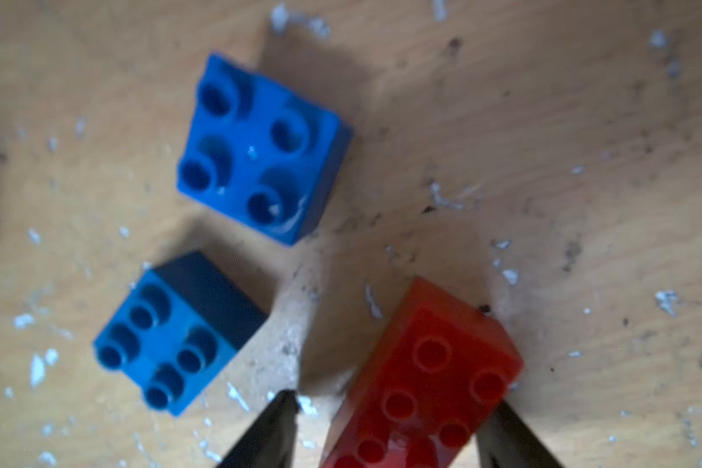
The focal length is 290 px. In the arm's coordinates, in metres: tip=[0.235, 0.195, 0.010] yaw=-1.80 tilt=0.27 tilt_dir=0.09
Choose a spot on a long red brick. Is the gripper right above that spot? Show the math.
Long red brick: at (420, 386)
Where the gripper would land: (377, 405)
Gap right in the picture ≈ 0.012 m
Gap up in the picture ≈ 0.021 m
Picture right, in the arm's axes = (cos(yaw), sin(yaw)) = (cos(-1.80), sin(-1.80)) = (-0.227, -0.974)
Picture up, in the arm's axes = (-sin(yaw), cos(yaw)) = (0.974, -0.227)
Move = gap right × picture right + gap up × picture up = 0.012 × (-0.227, -0.974) + 0.021 × (0.974, -0.227) = (0.018, -0.016) m
New position = tip + move = (0.235, 0.195) + (0.018, -0.016) = (0.253, 0.179) m
Length of the move = √(0.018² + (-0.016)²) = 0.024 m
Lined up (within 0.02 m)? 0.024 ≥ 0.02, so no
